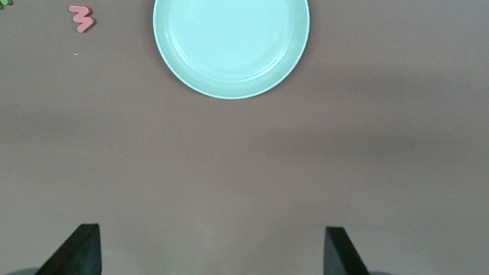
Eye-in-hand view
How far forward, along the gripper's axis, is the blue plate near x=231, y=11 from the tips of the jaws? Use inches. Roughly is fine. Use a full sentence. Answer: Along where the gripper points, the separation between its tips and the blue plate is 14 in.
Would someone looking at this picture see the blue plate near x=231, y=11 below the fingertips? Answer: No.
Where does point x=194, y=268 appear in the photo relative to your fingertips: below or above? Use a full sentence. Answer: In the photo, point x=194, y=268 is below the fingertips.
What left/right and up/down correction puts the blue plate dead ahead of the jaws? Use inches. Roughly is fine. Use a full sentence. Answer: Lining the jaws up with the blue plate requires a translation of 0 in to the right and 5 in up.
